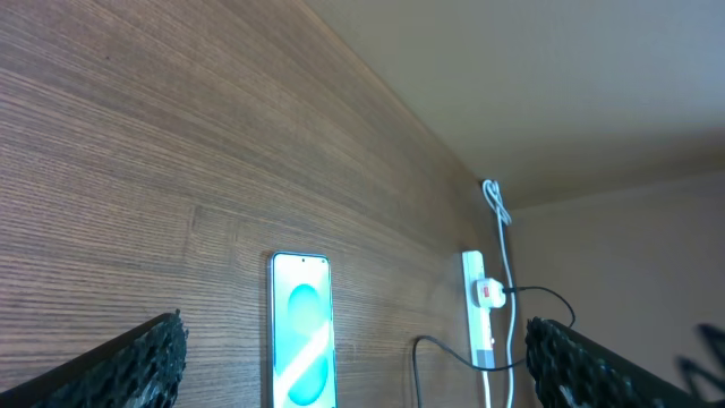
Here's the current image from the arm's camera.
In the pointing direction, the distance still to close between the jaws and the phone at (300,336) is 0.15 m.
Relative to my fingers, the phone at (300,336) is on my left.
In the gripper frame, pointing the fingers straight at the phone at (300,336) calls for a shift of 0.05 m to the left and 0.15 m down.
